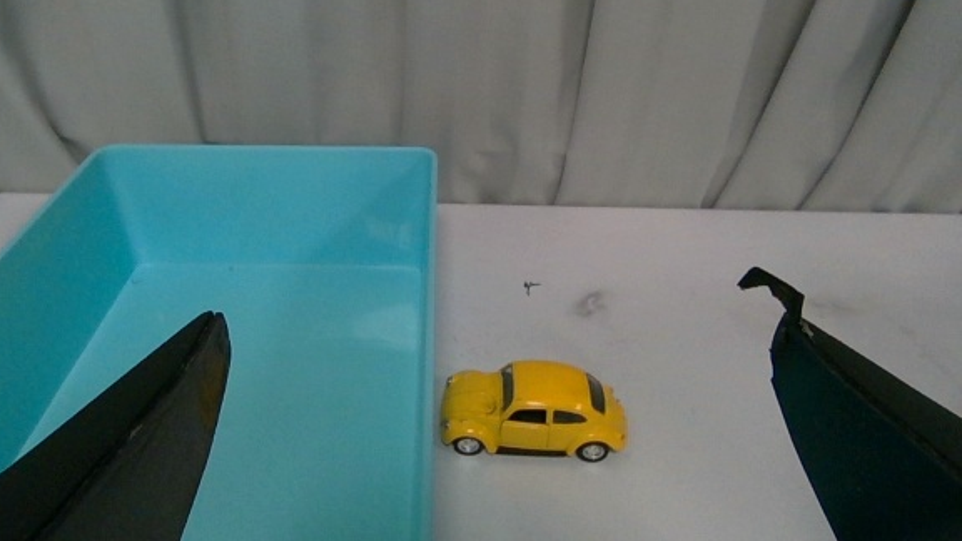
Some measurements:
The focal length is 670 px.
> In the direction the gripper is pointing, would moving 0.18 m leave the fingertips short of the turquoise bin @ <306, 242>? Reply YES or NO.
YES.
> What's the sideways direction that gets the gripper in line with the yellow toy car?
right
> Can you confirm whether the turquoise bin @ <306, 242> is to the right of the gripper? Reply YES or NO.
NO.
